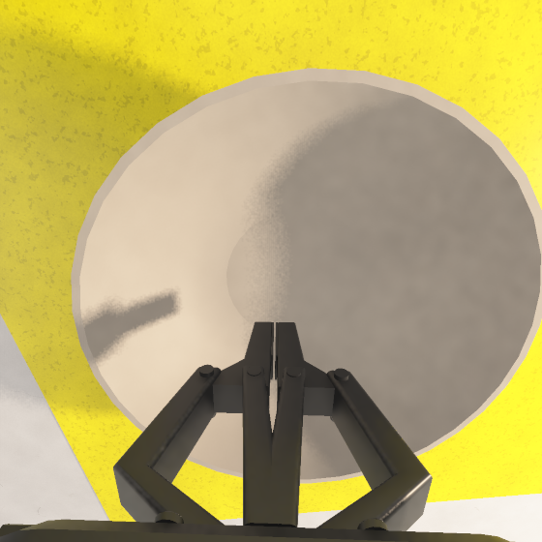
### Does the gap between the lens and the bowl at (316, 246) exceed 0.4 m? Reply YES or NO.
NO

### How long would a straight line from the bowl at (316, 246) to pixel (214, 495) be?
0.211 m

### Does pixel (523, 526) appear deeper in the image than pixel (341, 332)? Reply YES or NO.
YES

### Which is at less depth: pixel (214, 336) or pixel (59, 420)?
Pixel (214, 336)

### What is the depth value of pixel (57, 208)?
0.159 m

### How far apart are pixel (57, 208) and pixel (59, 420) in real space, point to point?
0.144 m

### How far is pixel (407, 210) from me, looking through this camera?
0.146 m

